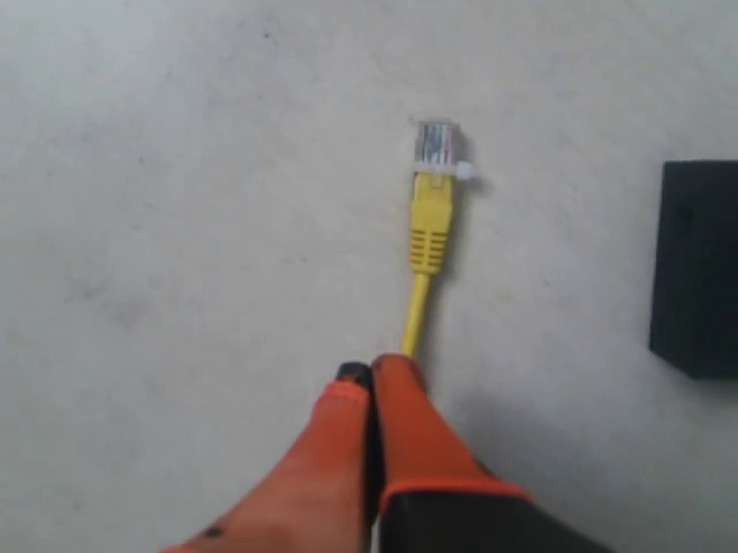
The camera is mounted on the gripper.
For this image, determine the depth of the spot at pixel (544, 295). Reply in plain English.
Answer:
Maybe 17 cm.
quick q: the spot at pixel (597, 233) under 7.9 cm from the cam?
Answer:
no
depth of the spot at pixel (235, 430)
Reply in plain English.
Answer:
About 17 cm from the camera.
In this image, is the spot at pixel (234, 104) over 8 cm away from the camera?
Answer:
yes
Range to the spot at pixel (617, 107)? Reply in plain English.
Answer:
16 cm, roughly.
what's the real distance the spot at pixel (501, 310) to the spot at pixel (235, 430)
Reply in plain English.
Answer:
Close to 9 cm.
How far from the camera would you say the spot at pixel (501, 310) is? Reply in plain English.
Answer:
Around 17 cm.
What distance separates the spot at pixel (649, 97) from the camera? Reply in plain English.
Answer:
16 cm from the camera.
